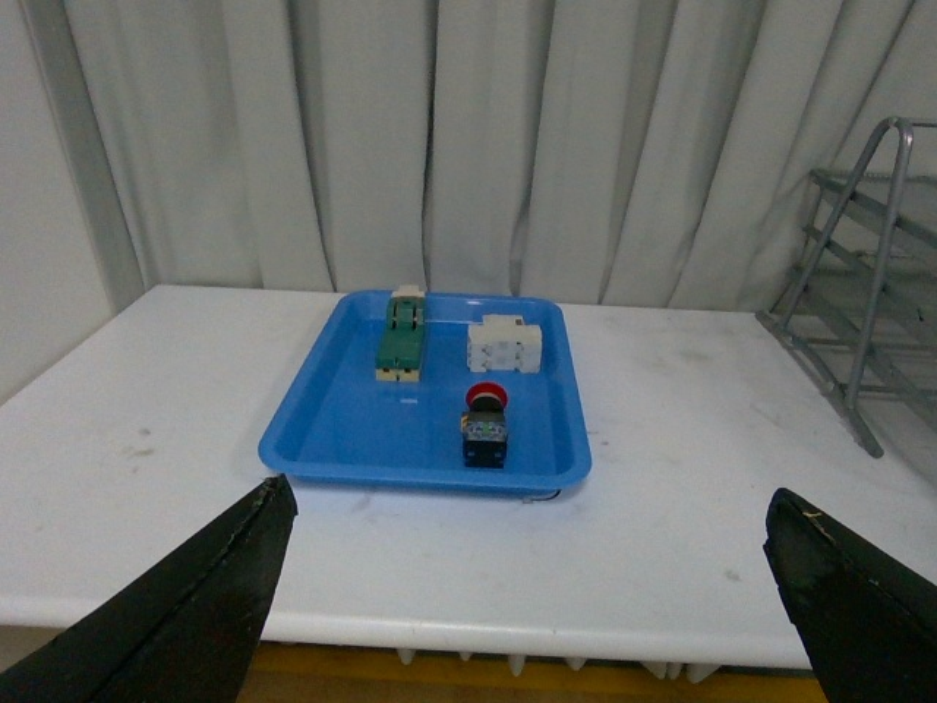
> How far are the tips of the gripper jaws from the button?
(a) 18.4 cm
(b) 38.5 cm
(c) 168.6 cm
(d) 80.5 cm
b
